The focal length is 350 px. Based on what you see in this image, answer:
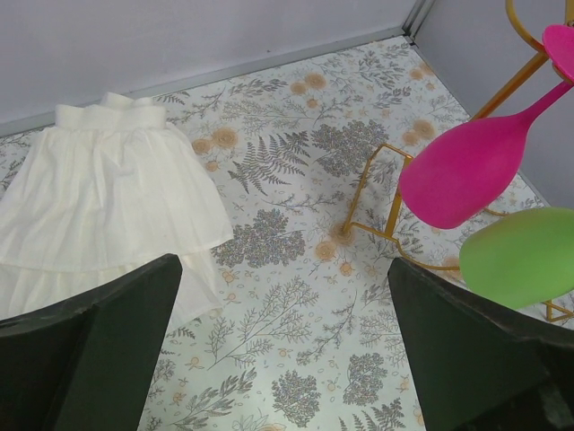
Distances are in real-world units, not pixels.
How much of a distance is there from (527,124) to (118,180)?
16.84 inches

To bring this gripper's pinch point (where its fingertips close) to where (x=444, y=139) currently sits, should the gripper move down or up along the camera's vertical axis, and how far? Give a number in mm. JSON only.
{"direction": "up", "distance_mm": 91}

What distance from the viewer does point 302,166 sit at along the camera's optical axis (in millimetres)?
560

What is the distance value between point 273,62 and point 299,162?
0.225 m

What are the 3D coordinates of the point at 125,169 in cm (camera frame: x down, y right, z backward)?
(-6.5, -20.8, -44.1)

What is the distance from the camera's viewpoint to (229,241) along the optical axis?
1.594 feet

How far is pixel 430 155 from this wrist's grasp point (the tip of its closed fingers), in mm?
229

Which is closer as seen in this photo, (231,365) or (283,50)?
(231,365)

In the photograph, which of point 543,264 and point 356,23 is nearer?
point 543,264

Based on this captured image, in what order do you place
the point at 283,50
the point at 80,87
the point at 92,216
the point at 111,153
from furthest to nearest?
the point at 283,50, the point at 80,87, the point at 111,153, the point at 92,216

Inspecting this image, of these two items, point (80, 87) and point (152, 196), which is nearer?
point (152, 196)

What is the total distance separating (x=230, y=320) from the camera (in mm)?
442

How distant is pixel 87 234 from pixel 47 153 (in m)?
0.126

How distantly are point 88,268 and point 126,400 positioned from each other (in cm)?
34.7

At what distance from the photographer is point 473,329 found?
3.25 inches

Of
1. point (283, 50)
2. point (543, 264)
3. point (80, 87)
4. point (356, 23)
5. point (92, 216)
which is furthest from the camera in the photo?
point (356, 23)

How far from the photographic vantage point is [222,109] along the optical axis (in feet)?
1.903

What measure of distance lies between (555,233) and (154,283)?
12.47 inches

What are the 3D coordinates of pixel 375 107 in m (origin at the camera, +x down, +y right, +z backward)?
(-0.209, 0.160, -0.644)

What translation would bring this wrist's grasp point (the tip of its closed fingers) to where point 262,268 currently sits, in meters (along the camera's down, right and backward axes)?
(0.048, -0.033, -0.328)

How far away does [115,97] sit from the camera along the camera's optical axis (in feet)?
1.632

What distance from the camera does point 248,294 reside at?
0.460 meters

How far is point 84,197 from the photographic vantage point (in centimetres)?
43.0

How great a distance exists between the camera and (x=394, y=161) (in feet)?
1.965

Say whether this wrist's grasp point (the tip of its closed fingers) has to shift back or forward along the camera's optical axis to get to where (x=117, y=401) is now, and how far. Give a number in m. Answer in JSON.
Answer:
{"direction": "back", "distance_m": 0.052}

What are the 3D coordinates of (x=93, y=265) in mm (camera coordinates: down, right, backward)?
(52, -225, -399)

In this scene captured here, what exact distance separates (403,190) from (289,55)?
44.4 cm
